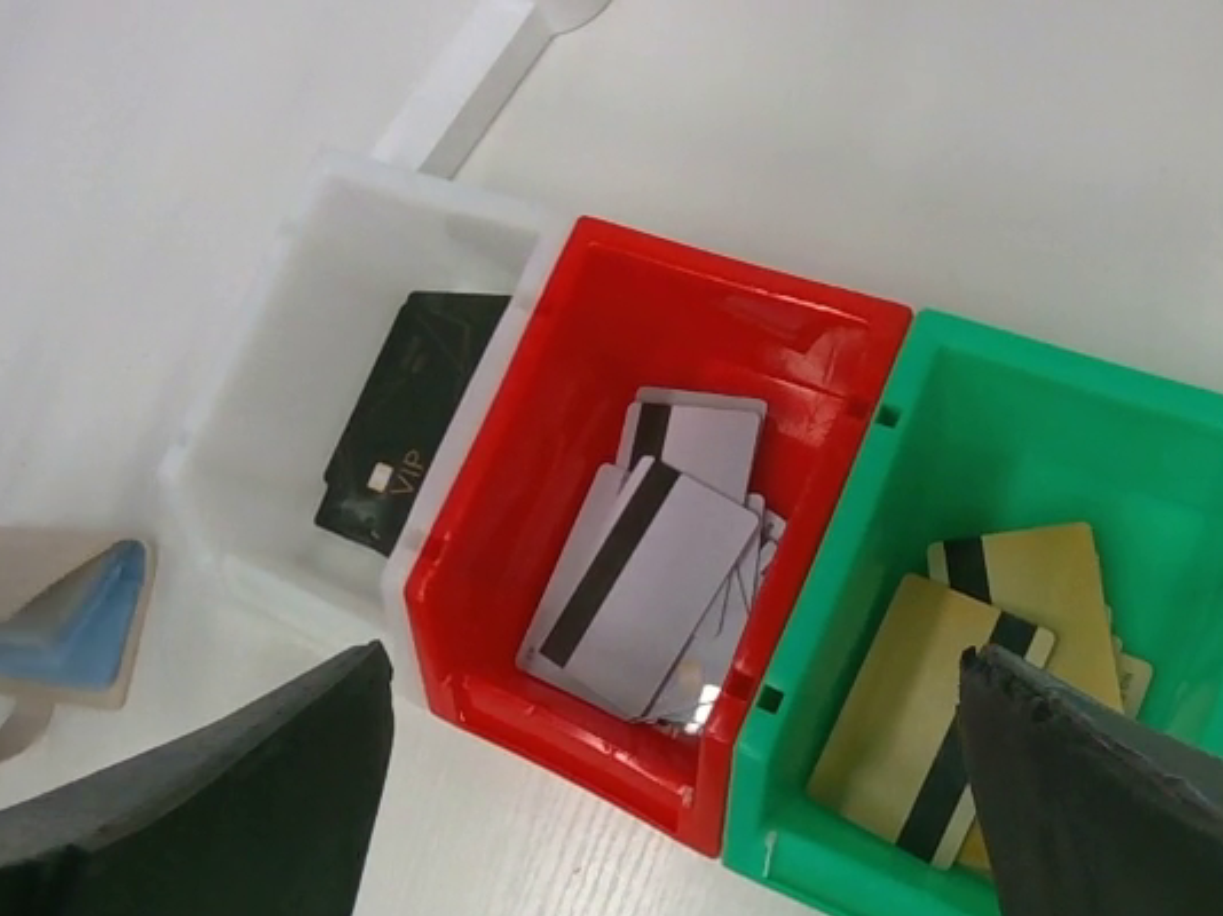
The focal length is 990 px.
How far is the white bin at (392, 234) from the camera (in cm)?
37.4
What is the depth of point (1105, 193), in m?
0.364
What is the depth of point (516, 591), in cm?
36.3
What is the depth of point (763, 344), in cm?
34.6
